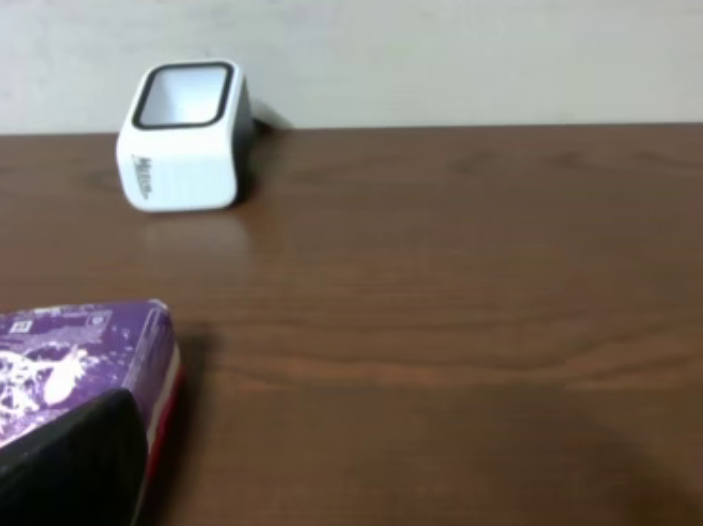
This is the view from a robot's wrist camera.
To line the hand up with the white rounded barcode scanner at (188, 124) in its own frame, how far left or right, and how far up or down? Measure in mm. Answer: It's 192mm to the left and 55mm down.
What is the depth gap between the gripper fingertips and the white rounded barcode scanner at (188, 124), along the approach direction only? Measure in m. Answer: 0.374m in the pointing direction.
